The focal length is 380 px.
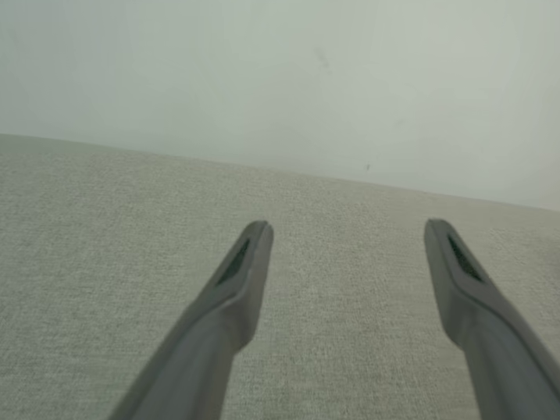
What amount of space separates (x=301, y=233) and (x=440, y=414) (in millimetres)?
153

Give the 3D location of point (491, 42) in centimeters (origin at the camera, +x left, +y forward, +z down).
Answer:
(-34.7, 57.5, -27.8)

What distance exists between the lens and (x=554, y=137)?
0.659 m

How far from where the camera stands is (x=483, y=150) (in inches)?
26.24

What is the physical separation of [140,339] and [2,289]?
0.081 metres

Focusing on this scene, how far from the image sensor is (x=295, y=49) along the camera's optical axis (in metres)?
0.572

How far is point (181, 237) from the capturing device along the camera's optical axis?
10.61 inches

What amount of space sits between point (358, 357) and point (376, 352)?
0.041ft

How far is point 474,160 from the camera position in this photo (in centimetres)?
67.8

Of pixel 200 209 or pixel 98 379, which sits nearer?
pixel 98 379

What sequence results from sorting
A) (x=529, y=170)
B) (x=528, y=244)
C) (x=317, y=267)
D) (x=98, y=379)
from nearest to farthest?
(x=98, y=379)
(x=317, y=267)
(x=528, y=244)
(x=529, y=170)

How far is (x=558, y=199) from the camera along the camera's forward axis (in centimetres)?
72.9

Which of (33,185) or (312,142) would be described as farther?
(312,142)

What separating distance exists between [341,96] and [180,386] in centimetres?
59.6

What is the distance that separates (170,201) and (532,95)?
2.130 ft

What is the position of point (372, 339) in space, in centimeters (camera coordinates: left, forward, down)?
(-5.3, 21.2, 7.4)

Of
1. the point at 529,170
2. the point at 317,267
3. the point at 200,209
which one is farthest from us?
the point at 529,170

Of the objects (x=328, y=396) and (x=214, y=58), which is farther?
(x=214, y=58)

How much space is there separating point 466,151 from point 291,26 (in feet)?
1.254

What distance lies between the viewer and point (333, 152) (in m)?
0.657

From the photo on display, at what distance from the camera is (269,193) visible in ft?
1.131

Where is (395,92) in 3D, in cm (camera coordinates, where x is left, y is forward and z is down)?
(-19.1, 60.9, -19.6)

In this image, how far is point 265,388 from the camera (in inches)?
7.25
